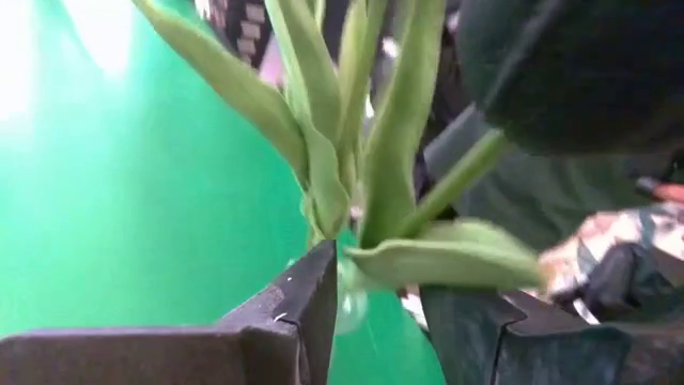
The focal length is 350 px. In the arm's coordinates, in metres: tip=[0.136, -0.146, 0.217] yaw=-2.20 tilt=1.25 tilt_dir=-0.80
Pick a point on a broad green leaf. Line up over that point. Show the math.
Broad green leaf: at (404, 107)
Where the gripper would land: (377, 256)
Error right in the picture ~ -0.013 m (as if seen from straight overhead; perspective puts the point's pixel right of the landing spot)
Error up in the picture ~ 0.019 m
Picture right, in the arm's axes = (cos(yaw), sin(yaw)) = (cos(-2.20), sin(-2.20)) = (-0.589, -0.808)
Picture up, in the arm's axes = (-sin(yaw), cos(yaw)) = (0.808, -0.589)
Move = error right * picture right + error up * picture up = -0.013 * (-0.589, -0.808) + 0.019 * (0.808, -0.589) = (0.023, -0.001) m
Goal = tip + move = (0.136, -0.146) + (0.023, -0.001) = (0.159, -0.147) m
Distance to move = sqrt(0.023**2 + (-0.001)**2) = 0.023 m
Lined up before the move (within 0.02 m)? 0.023 >= 0.02, so no
